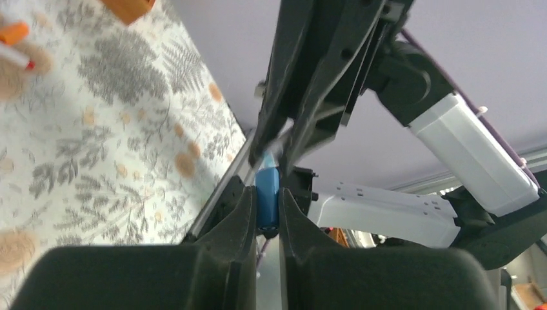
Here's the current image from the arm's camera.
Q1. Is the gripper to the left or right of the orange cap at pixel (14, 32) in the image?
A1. right

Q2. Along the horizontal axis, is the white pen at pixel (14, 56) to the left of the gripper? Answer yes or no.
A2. yes

